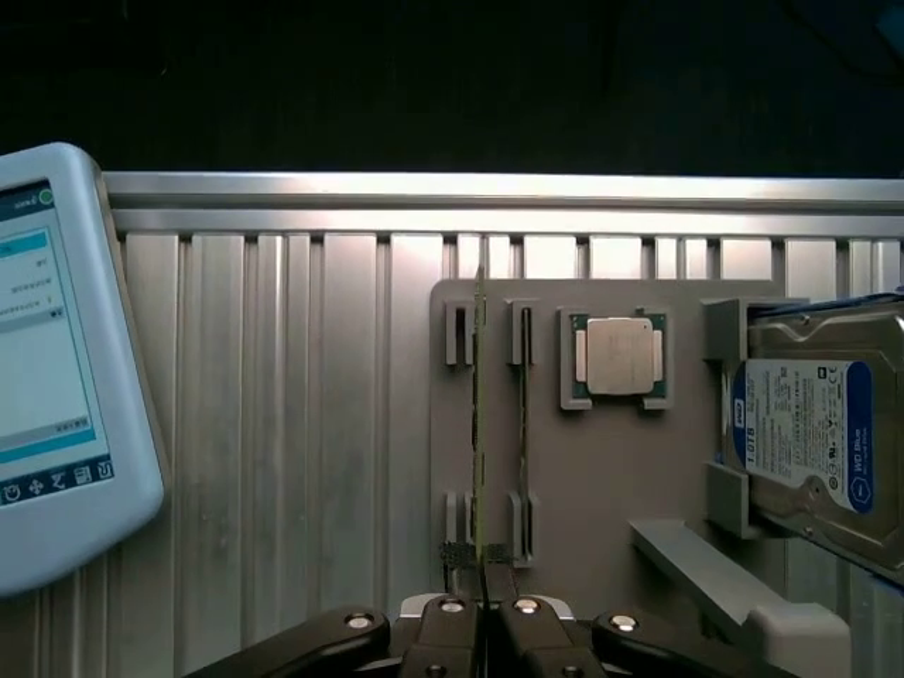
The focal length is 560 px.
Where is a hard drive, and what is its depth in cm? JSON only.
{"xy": [812, 424], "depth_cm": 23.8}
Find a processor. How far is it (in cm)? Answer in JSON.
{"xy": [616, 355], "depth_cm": 30.9}
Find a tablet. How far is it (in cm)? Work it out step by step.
Location: (58, 367)
Opposite edges: (84, 151), (84, 562)
Size in pixels = 562 - 151 = 411 px
Physical size ~ 21.9 cm
Distance from the camera = focal length * physical size / size in pixels = 560 * 21.9 / 411 = 29.8 cm
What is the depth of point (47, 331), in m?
0.294
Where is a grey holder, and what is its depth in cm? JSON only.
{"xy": [593, 479], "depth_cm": 32.1}
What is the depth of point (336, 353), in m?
0.332
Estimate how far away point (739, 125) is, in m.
1.191
